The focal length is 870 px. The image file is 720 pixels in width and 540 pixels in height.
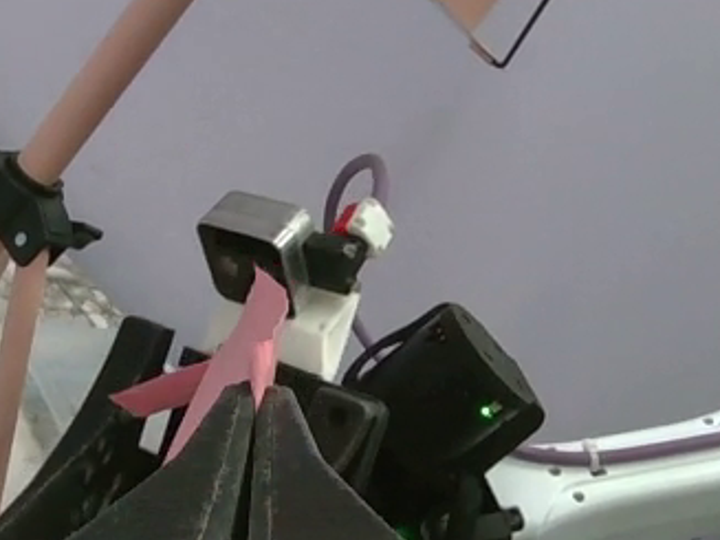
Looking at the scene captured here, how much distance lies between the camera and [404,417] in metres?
0.371

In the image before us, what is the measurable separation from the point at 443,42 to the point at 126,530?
0.755m

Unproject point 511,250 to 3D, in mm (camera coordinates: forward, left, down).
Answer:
(810, -139, -18)

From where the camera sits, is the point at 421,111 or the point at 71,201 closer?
the point at 421,111

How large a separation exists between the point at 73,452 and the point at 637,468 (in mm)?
297

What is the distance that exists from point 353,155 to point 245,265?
0.516m

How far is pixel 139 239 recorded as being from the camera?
896mm

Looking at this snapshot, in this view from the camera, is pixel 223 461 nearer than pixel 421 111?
Yes

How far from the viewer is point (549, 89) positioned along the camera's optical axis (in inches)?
30.71

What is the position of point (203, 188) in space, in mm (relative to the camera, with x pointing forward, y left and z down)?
(871, 160, -82)

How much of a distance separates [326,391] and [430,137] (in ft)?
1.781

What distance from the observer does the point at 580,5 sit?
763mm

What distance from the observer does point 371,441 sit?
296 mm

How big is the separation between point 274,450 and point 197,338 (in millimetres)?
808

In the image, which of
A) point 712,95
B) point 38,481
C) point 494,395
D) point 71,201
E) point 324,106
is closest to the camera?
point 38,481

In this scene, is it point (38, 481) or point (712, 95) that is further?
point (712, 95)

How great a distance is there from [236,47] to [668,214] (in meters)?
0.429

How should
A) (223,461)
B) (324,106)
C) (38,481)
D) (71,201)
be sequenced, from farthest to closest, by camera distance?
(71,201)
(324,106)
(38,481)
(223,461)

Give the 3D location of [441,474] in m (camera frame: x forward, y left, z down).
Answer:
(0.378, -0.035, 0.090)

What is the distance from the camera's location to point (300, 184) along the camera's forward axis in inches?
33.34

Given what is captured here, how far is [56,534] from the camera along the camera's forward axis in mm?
296

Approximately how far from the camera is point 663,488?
451 mm

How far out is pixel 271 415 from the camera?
0.409ft
